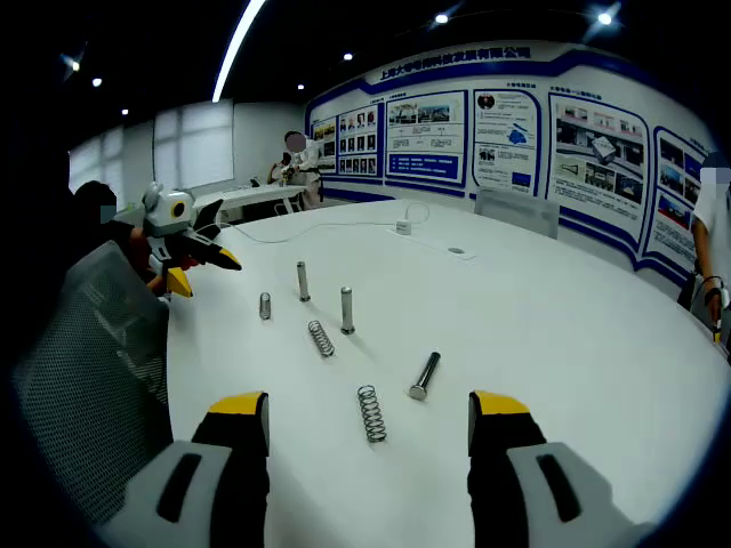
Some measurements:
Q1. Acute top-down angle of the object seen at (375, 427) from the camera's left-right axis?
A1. 79 deg

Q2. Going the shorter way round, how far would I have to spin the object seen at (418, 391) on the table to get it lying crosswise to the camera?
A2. 63 deg

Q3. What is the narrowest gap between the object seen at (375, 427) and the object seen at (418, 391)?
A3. 3.0 cm

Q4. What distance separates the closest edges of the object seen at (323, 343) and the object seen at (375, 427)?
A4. 5.4 cm

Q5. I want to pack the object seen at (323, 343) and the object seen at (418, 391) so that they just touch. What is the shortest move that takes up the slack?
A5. 9.0 cm

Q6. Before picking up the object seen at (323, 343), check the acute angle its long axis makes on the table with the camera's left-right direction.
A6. 60 deg

